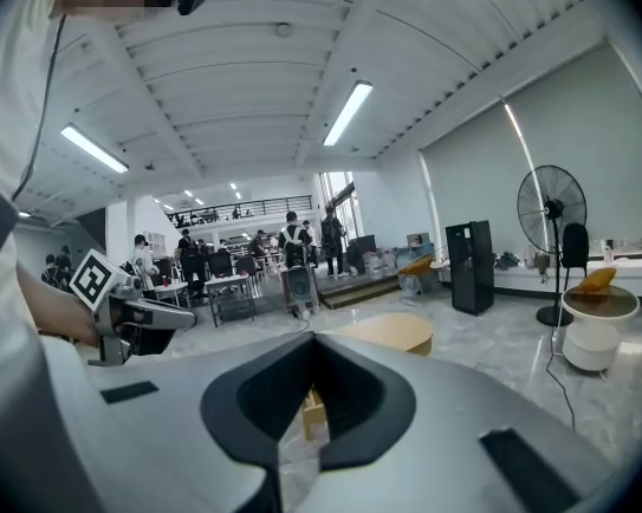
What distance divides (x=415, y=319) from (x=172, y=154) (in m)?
3.93

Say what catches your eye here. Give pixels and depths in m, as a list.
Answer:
- table (394, 330): 1.162 m

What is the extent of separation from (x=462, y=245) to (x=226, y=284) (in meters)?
3.58

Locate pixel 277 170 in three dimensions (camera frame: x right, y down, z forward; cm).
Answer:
(-90.1, -177.4, 333.1)

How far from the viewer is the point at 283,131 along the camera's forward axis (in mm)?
2385

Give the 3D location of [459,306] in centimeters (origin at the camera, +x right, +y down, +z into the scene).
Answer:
(181.0, 68.7, 199.0)

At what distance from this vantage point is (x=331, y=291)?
3.48 meters

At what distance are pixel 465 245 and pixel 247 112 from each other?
3215mm

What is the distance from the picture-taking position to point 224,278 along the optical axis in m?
3.02

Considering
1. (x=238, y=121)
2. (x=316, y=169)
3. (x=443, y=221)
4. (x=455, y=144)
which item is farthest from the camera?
(x=316, y=169)

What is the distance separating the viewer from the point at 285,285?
3249mm

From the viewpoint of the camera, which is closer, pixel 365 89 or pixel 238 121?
pixel 365 89

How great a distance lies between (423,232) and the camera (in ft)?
10.91

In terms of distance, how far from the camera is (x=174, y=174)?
8.703ft

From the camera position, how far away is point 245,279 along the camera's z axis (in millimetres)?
2980

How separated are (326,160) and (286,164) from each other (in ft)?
3.07

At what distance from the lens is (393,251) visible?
13.450 ft

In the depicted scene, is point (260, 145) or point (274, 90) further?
point (260, 145)
